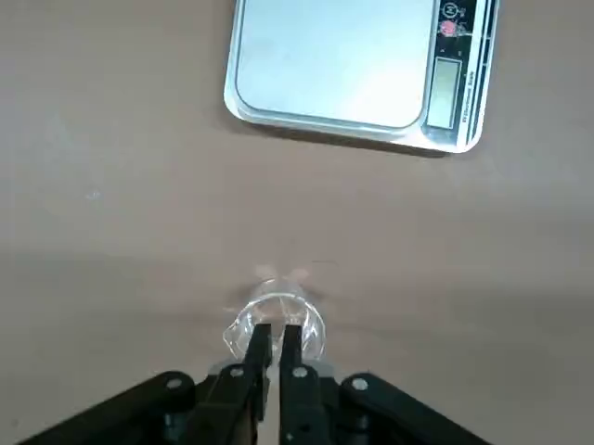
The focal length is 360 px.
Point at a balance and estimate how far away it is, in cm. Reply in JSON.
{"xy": [356, 69], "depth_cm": 26.1}
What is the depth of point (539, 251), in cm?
31.1
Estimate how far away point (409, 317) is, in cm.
30.5
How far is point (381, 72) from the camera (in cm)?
26.2
